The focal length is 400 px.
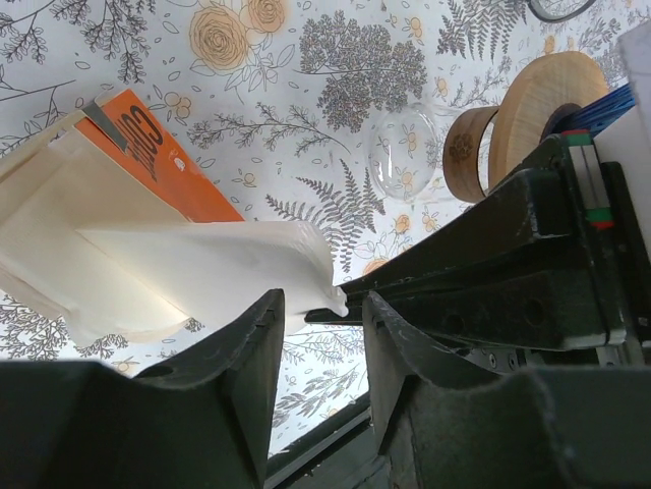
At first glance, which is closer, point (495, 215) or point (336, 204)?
point (495, 215)

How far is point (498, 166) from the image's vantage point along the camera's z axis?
221 millimetres

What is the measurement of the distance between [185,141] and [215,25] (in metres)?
0.077

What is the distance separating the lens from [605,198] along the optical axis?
0.109 metres

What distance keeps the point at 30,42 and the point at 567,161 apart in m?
0.261

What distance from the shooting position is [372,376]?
0.396 feet

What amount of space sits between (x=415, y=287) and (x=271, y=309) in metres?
0.060

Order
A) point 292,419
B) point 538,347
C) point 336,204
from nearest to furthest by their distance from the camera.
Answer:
point 538,347 < point 336,204 < point 292,419

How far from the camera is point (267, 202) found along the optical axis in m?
0.303

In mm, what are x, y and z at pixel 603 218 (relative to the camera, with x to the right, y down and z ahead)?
(75, -8, 107)

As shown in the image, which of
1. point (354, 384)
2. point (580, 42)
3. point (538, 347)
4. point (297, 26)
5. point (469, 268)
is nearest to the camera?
point (538, 347)

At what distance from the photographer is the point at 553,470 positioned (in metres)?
0.032

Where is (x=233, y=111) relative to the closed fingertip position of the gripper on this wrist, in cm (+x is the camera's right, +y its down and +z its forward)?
(-6.3, -11.4, 12.5)

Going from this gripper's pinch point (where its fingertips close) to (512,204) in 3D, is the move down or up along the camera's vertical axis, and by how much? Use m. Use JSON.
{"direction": "up", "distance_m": 0.032}

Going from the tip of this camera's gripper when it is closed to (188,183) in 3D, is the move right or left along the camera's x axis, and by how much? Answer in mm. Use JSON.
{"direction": "left", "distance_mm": 79}

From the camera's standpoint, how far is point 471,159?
26.8 cm

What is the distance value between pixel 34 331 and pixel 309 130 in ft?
0.749

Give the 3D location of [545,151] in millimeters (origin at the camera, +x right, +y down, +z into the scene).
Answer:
(66, -29, 119)

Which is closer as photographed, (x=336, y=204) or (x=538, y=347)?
(x=538, y=347)

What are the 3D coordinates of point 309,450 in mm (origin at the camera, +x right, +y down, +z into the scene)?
(-17, 196, 382)

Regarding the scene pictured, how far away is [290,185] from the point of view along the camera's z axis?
0.311m

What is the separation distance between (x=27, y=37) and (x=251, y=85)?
126 mm

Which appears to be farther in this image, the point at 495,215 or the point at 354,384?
the point at 354,384

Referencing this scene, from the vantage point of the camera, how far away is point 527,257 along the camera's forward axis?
4.67 inches

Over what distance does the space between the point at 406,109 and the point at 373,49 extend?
6.0 centimetres

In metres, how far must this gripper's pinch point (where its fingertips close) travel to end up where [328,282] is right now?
0.009

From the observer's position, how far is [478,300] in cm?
12.9
